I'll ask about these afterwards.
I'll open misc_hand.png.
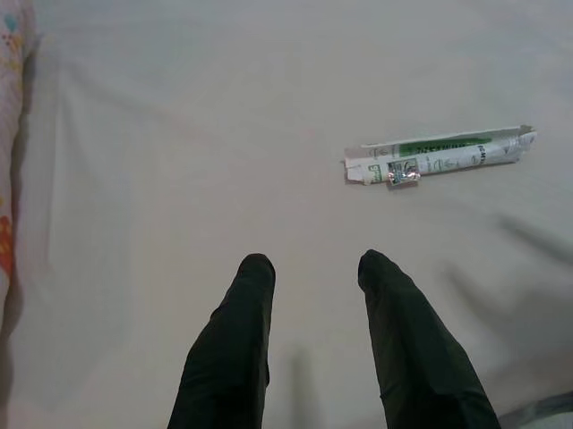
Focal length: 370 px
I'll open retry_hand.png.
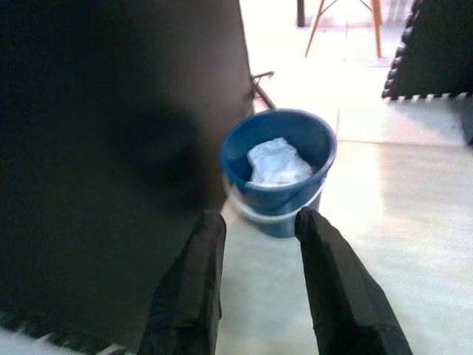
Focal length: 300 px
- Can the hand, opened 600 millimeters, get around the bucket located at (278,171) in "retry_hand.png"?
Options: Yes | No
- Yes
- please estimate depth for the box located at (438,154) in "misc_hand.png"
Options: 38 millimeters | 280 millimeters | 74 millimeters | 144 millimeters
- 280 millimeters
